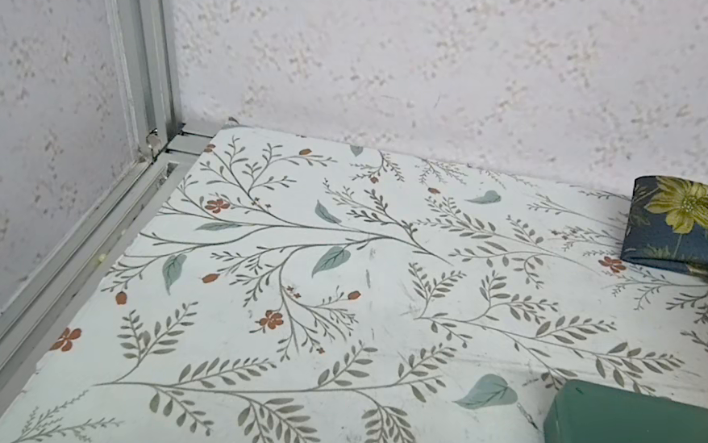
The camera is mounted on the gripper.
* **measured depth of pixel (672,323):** 313 millimetres
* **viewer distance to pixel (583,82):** 416 millimetres
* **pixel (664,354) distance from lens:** 294 millimetres
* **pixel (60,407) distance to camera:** 230 millimetres
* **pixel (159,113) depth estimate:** 468 millimetres
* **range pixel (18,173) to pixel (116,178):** 105 millimetres
